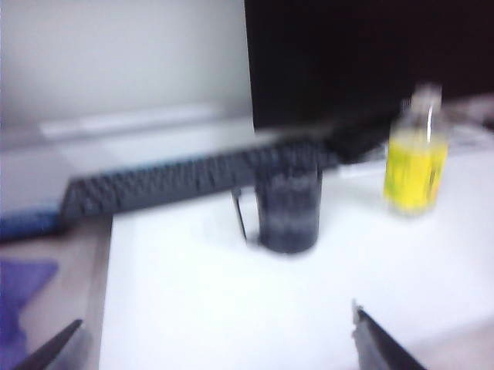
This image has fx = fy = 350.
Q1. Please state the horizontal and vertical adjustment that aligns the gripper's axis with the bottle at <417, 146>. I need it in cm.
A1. To line the gripper up with the bottle at <417, 146> in its own frame, it should move 19.9 cm right and 8.1 cm down.

